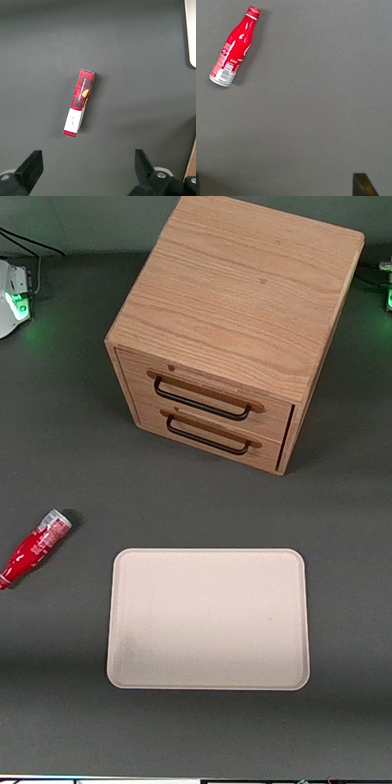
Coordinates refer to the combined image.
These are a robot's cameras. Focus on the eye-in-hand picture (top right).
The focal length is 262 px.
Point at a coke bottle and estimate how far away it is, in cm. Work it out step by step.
Position in the image: (233, 49)
Endpoints: (218, 84), (256, 7)
Size in pixels = √((256 - 218)² + (84 - 7)²) = 86 px
Real size ≈ 19.0 cm
Distance from the camera = focal length × real size / size in pixels = 262 × 19.0 / 86 = 57.9 cm
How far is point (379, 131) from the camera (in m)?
0.657
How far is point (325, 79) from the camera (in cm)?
63.4
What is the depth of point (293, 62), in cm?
62.6
